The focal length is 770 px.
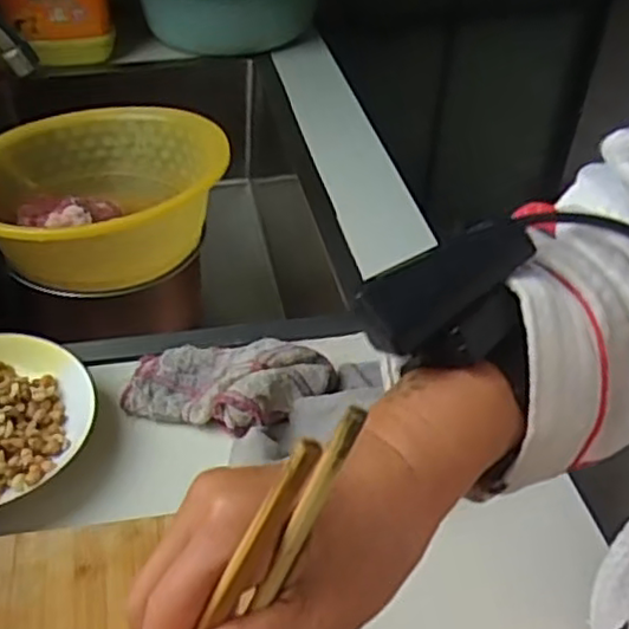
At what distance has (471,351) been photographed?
30.0 cm

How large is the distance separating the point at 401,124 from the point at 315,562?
163.8 cm

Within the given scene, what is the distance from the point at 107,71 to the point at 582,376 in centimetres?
88.6

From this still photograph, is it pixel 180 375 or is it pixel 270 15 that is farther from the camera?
pixel 270 15

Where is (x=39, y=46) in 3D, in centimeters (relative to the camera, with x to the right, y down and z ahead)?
(-35.3, -34.3, 96.9)

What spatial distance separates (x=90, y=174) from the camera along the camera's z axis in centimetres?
90.0

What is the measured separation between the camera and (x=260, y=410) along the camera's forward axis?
0.557m

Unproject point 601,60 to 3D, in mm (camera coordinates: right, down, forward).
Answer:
(668, -594, 1906)

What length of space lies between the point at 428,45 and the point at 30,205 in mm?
1117

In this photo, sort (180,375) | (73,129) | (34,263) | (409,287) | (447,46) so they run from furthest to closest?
1. (447,46)
2. (73,129)
3. (34,263)
4. (180,375)
5. (409,287)

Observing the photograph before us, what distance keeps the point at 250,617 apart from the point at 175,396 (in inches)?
13.28

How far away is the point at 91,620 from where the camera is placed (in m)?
0.432

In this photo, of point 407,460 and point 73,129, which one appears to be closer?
point 407,460

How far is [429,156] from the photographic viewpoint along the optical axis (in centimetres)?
189.8

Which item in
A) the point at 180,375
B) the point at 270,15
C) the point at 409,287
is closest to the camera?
the point at 409,287

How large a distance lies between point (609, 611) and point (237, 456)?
254 mm

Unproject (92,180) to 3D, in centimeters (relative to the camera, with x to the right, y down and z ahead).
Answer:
(-26.6, -16.0, 90.4)

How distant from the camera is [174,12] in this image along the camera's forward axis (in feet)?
3.208

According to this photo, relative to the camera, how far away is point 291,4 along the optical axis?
101.3 cm

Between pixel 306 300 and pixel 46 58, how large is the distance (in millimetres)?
473

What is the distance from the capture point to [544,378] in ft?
0.977

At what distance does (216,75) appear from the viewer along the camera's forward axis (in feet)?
3.548

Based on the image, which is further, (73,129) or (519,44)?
(519,44)
